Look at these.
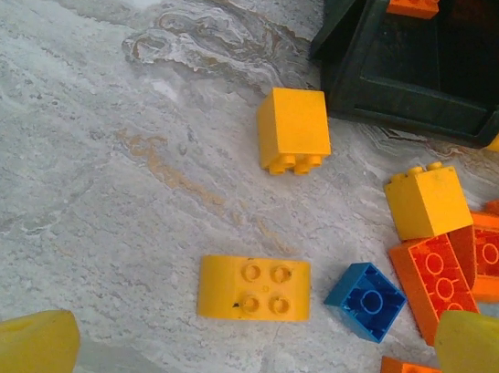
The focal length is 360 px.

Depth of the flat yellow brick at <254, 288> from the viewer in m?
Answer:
0.183 metres.
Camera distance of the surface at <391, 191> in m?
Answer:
0.236 metres.
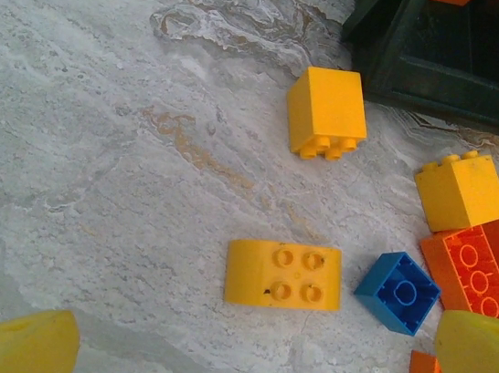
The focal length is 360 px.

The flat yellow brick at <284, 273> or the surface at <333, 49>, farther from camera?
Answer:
The surface at <333, 49>.
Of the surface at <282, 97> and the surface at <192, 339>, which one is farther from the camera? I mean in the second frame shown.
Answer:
The surface at <282, 97>.
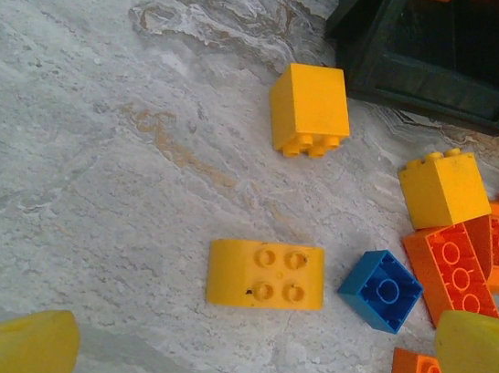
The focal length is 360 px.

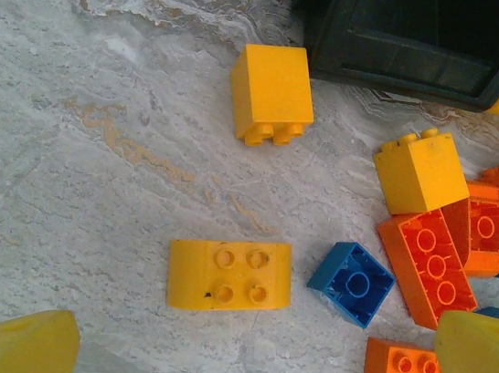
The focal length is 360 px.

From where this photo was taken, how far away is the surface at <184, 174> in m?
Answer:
0.185 metres.
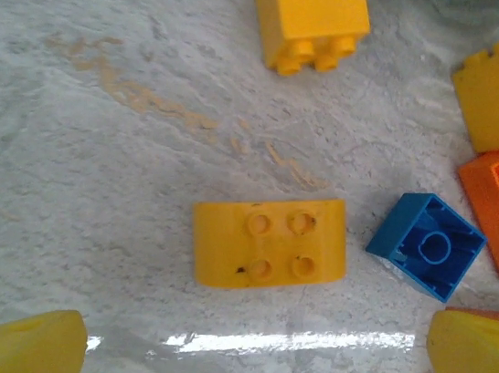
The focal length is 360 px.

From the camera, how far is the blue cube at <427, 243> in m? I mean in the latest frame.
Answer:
0.147 metres.
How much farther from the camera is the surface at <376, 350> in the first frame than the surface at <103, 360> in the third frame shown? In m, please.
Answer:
0.053 metres.
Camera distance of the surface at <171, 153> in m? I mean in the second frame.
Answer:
0.192 metres.
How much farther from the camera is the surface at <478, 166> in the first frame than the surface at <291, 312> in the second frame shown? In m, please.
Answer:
0.080 metres.
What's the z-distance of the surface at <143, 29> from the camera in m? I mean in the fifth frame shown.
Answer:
0.144 metres.
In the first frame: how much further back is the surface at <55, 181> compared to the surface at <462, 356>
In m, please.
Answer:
0.106 metres.
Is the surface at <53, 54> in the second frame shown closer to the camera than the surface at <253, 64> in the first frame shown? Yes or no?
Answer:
Yes.
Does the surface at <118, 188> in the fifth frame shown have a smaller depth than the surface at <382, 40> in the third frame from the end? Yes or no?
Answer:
Yes.
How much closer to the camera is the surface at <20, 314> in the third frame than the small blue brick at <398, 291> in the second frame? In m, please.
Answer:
0.041 metres.
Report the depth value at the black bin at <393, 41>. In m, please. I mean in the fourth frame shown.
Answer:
0.181 metres.
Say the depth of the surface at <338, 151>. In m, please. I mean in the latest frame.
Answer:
0.156 metres.
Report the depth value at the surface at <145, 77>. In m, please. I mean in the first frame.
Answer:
0.214 metres.
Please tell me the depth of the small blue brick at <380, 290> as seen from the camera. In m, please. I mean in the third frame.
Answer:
0.196 metres.
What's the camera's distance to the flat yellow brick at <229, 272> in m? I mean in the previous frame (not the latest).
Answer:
0.165 metres.
